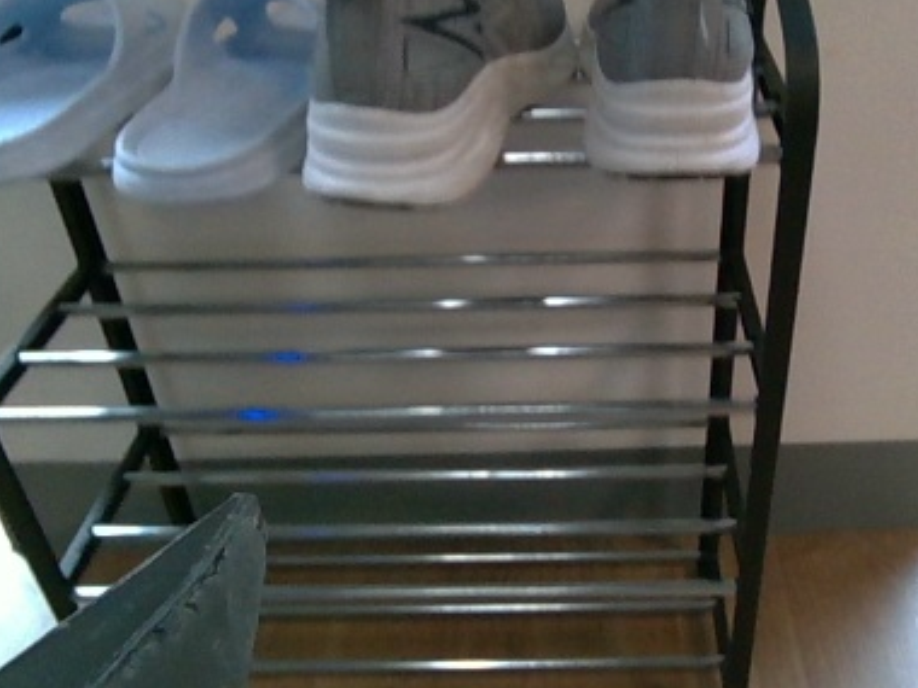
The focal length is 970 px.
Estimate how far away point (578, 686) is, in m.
0.788
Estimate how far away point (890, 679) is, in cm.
79.7
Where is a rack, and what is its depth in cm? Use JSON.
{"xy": [530, 568], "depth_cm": 83.5}
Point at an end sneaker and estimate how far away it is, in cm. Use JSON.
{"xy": [445, 39], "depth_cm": 42.0}
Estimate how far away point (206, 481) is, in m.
0.782
